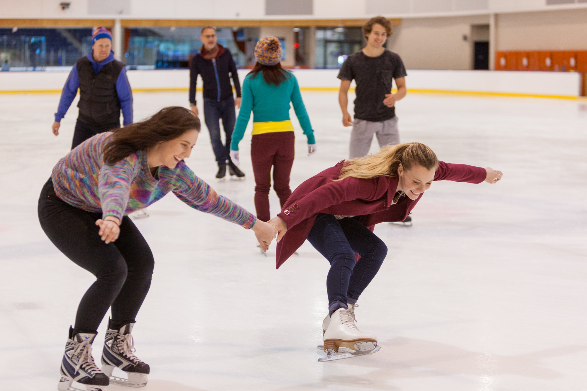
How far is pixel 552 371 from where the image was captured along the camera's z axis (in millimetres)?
4164

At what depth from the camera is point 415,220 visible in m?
8.73

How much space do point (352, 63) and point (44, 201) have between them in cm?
494

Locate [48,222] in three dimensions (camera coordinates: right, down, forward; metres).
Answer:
(-0.73, 0.08, 3.74)

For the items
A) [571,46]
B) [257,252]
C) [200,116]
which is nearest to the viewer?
[257,252]

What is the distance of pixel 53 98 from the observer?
31453mm

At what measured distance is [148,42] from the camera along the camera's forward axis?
40564 mm

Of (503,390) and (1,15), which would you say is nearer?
(503,390)

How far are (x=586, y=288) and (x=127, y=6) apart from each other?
34864 mm

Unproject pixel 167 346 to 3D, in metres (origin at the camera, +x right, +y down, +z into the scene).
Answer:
(-0.46, 0.55, 4.55)

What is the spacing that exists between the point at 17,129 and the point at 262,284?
43.0 feet

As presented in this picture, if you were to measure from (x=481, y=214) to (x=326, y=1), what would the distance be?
3318 centimetres

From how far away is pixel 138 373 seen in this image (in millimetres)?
3984

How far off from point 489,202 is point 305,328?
5.11m

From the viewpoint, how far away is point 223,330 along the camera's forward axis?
4.86 meters

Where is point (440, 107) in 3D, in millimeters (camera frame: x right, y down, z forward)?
(3162, -1885, 26970)

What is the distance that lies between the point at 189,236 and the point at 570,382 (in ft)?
13.5

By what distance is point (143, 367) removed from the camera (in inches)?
157

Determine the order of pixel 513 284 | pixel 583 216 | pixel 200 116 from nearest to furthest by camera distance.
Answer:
pixel 513 284, pixel 583 216, pixel 200 116

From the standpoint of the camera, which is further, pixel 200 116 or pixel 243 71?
pixel 243 71

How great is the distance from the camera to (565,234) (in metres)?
7.88

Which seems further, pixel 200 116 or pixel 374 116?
pixel 200 116

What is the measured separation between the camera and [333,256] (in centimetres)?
436
